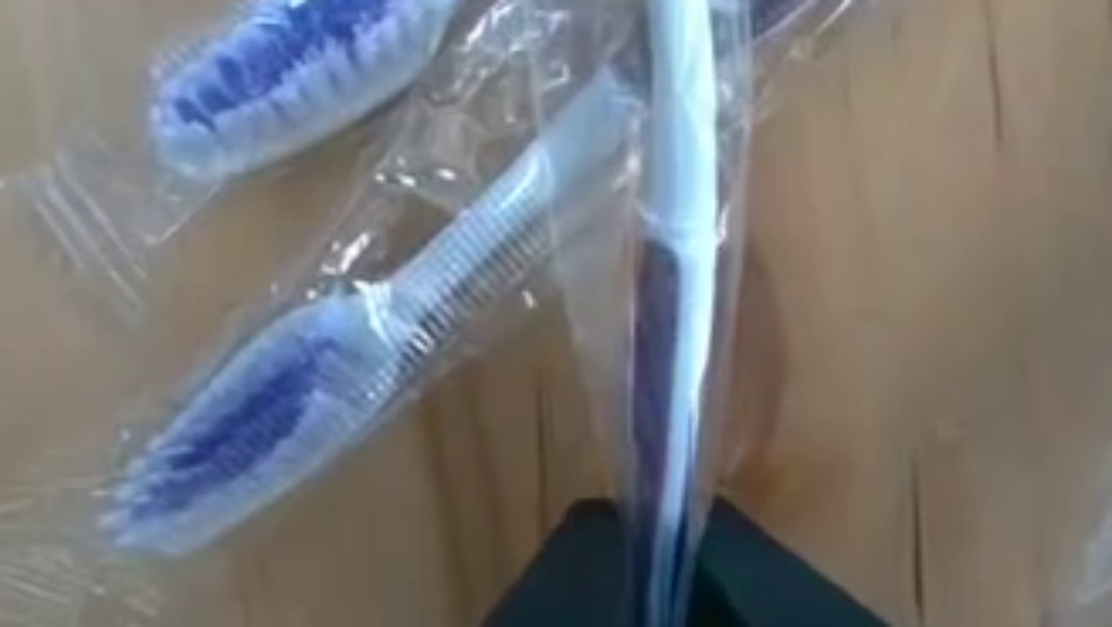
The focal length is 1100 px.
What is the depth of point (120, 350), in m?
0.112
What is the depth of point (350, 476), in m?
0.112
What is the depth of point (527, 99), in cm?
10.7
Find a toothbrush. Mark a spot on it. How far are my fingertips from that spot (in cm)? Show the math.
Where the fingertips would meet: at (663, 534), depth ≈ 10.9 cm
Toothbrush: at (300, 394), depth ≈ 11.0 cm
Ahead = object depth - fingertip depth = 11.0 - 10.9 = 0.1 cm
Right of the fingertips ≈ -3.6 cm
Down from the fingertips ≈ -1.4 cm
Total distance = sqrt(ahead^2 + right^2 + down^2) = sqrt(0.1^2 + (-3.6)^2 + (-1.4)^2) = 3.9 cm
